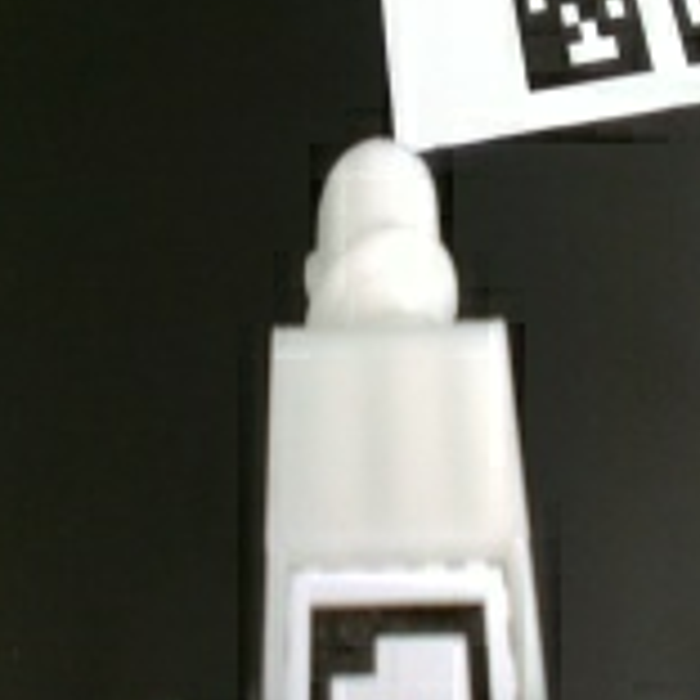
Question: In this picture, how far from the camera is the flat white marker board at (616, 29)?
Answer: about 280 mm

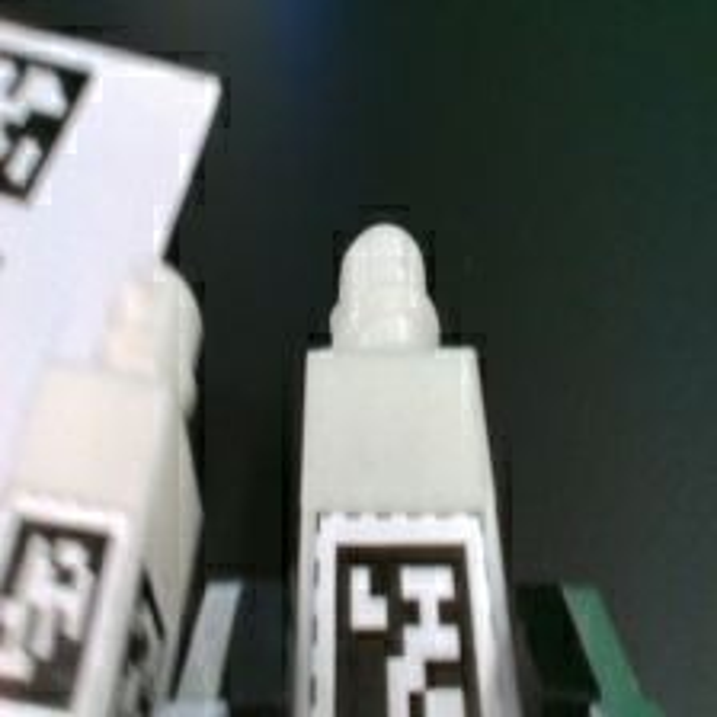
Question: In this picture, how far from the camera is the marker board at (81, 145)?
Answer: about 188 mm

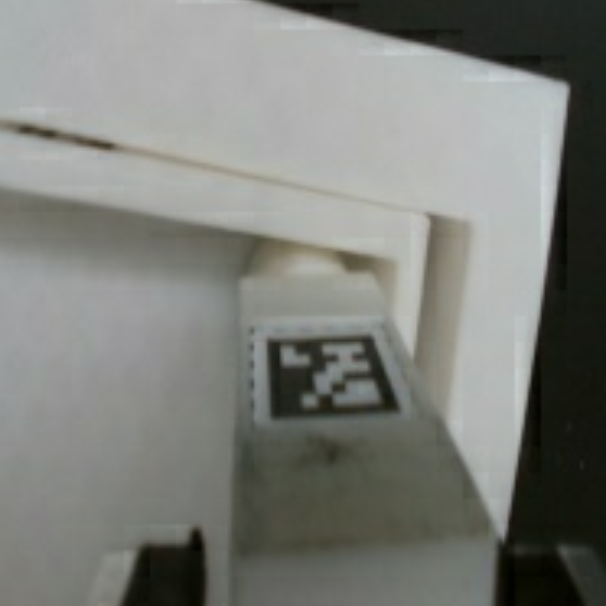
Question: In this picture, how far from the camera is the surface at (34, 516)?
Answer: about 150 mm

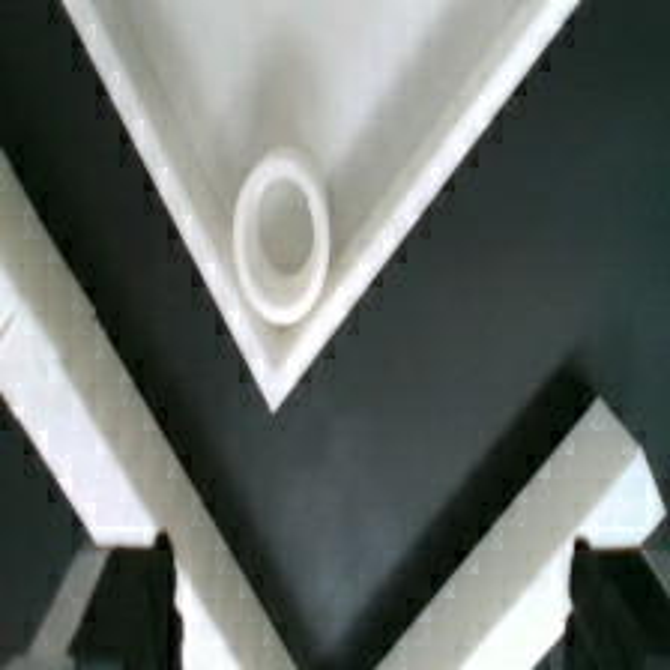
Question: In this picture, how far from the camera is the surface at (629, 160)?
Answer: about 187 mm

